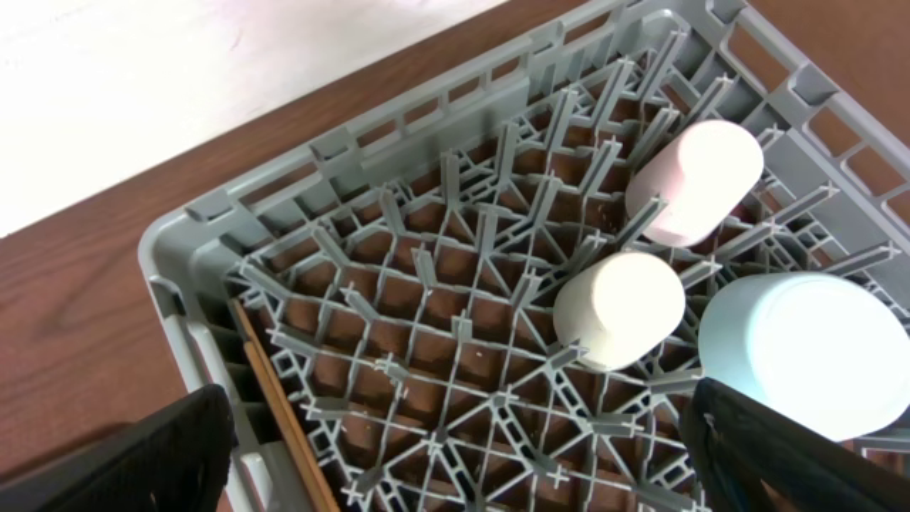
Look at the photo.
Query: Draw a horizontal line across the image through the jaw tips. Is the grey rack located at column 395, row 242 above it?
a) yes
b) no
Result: a
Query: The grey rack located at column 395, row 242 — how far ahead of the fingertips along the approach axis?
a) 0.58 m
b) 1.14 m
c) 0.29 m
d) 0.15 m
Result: c
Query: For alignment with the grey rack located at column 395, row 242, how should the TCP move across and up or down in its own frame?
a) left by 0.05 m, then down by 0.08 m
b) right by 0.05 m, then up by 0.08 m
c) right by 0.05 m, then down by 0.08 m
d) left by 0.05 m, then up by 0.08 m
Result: a
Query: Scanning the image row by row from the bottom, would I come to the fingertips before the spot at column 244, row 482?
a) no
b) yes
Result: a
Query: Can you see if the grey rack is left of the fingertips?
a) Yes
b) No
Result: a
